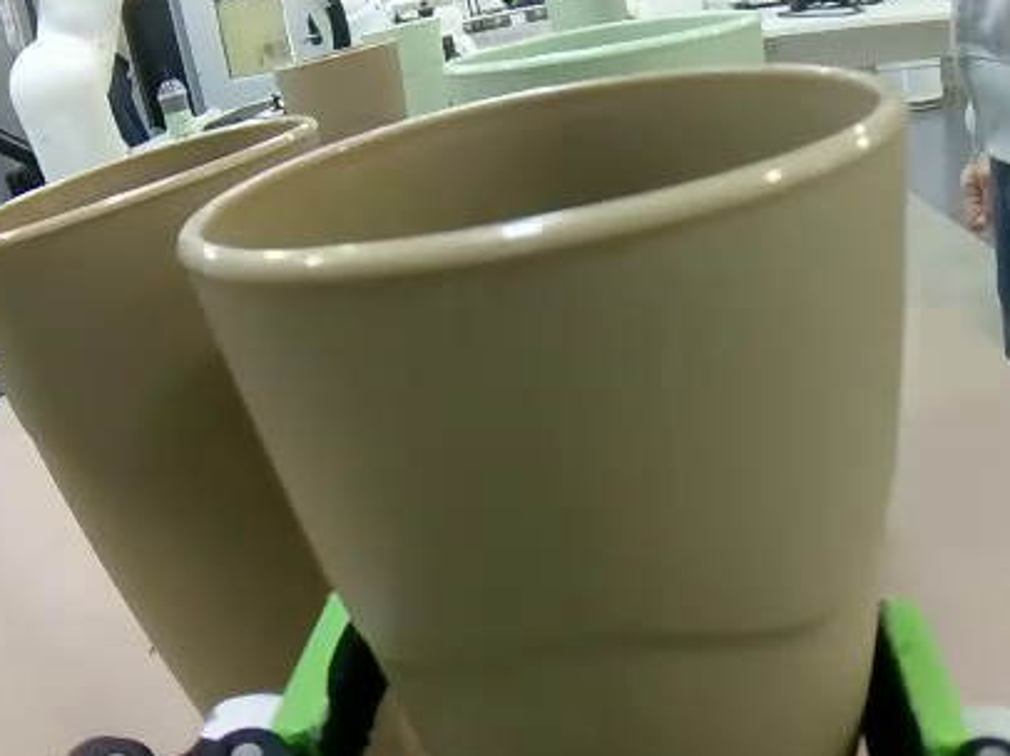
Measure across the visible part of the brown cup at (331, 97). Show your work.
Real size: about 7.9 cm
Opposite edges: (290, 110), (401, 76)
Size in pixels = sqrt((401 - 290)^2 + (110 - 76)^2) = 116 px
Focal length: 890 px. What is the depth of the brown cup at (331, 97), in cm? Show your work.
Distance from the camera = focal length * real size / size in pixels = 890 * 7.9 / 116 = 60.6 cm
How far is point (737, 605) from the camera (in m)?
0.077
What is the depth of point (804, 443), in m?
0.073
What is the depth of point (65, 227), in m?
0.141
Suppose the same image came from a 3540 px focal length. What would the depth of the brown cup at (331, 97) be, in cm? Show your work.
Distance from the camera = focal length * real size / size in pixels = 3540 * 7.9 / 116 = 241.1 cm
